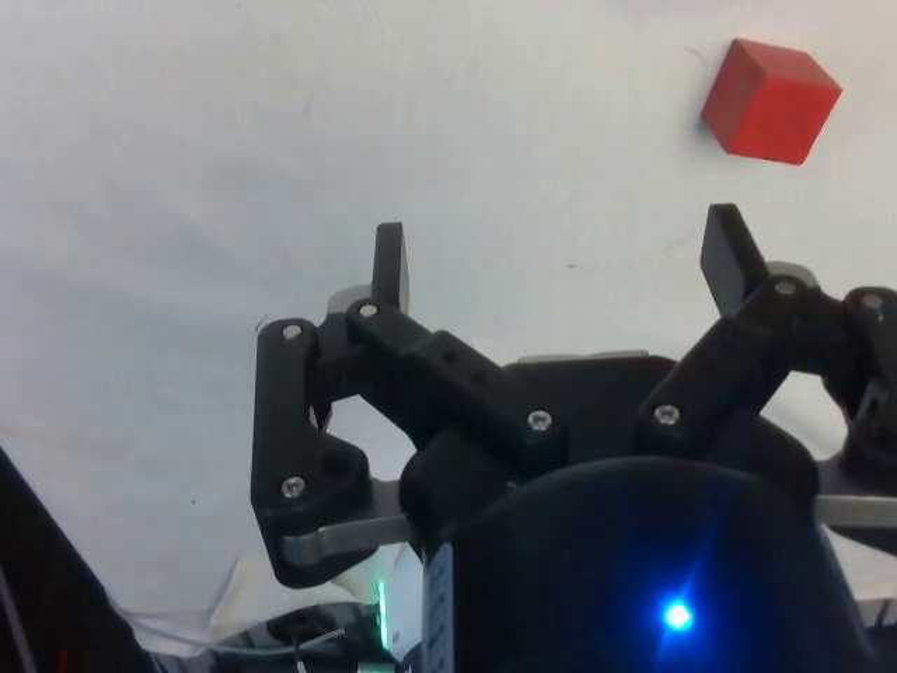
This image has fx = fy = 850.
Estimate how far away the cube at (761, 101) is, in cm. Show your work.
Real span ≈ 6.7 cm
Opposite edges: (715, 81), (822, 127)
Span in the image = √((822 - 715)² + (127 - 81)²) = 116 px
Depth = focal length × real span / span in the image = 850 × 6.7 / 116 = 49.1 cm
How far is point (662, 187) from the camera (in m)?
0.56
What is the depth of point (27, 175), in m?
0.52
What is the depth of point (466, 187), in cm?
55.0
